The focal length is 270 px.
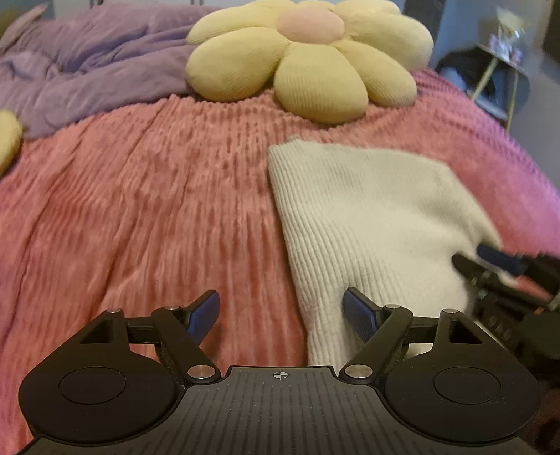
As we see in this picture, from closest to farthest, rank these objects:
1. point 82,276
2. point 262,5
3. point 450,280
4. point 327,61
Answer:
point 450,280 → point 82,276 → point 327,61 → point 262,5

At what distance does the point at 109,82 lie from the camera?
15.63 inches

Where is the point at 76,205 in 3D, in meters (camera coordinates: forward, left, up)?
(0.243, 0.237, 0.026)

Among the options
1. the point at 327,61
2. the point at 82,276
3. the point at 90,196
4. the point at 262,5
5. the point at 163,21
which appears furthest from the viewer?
the point at 163,21

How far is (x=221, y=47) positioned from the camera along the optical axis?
0.380 metres

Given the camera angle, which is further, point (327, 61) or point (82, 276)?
point (327, 61)

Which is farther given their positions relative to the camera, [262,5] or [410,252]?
[262,5]

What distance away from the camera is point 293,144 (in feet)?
0.842

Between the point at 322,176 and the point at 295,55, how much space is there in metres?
0.295

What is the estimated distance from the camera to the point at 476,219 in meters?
0.193

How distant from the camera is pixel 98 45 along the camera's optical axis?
0.484 metres

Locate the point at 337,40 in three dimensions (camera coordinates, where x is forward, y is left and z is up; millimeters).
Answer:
(443, -119, 387)

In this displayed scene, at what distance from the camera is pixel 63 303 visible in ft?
0.569

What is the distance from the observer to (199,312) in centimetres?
11.0

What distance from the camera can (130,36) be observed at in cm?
50.3

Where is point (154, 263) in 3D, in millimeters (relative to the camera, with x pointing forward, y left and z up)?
(203, 104, -30)

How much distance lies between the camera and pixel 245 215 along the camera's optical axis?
240 mm

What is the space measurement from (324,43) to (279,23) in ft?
0.347

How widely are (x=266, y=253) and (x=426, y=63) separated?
56.5 centimetres

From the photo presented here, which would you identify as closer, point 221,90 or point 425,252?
point 425,252

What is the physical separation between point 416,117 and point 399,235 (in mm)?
347

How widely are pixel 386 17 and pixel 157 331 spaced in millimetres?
649

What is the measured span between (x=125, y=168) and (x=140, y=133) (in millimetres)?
84
